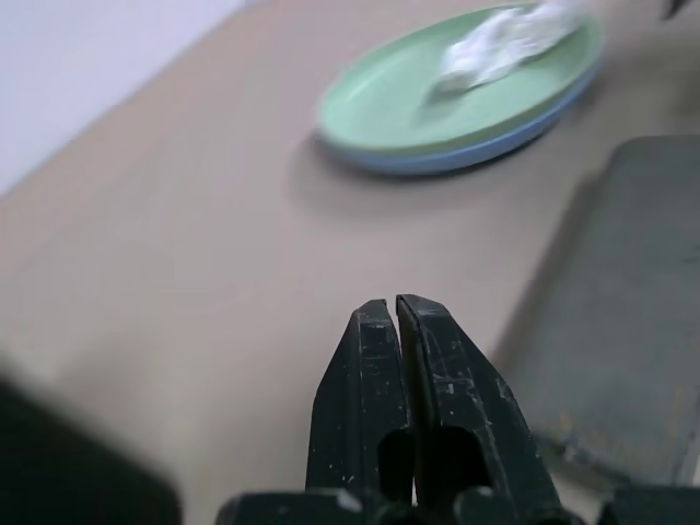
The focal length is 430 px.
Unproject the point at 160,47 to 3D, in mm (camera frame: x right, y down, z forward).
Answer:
(-292, -334, 656)

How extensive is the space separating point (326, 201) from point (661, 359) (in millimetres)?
197

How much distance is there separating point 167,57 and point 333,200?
55.1cm

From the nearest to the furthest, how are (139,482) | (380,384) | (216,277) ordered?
(380,384) → (139,482) → (216,277)

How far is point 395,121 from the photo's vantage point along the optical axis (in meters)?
0.31

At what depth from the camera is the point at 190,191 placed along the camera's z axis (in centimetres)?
34.6

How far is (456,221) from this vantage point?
237 millimetres

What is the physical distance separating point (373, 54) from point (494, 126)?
0.18m

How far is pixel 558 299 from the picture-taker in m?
0.17

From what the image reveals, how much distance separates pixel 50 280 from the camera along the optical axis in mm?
322

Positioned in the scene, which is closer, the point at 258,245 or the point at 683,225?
the point at 683,225

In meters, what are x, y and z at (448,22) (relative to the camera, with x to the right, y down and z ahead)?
(0.085, -0.208, 0.368)

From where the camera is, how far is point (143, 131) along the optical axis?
46.9 centimetres

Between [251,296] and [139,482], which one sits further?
[251,296]

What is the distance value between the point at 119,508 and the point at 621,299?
0.581 feet

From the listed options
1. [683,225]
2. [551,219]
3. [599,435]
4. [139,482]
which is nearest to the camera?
[139,482]

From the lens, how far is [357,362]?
0.07 m

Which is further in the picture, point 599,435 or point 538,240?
point 538,240

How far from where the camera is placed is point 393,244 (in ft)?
0.79

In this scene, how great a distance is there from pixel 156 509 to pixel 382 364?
0.09m

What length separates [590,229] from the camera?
18.9 centimetres

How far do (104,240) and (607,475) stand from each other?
0.35 m

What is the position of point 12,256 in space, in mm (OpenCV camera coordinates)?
(-291, -7, 368)
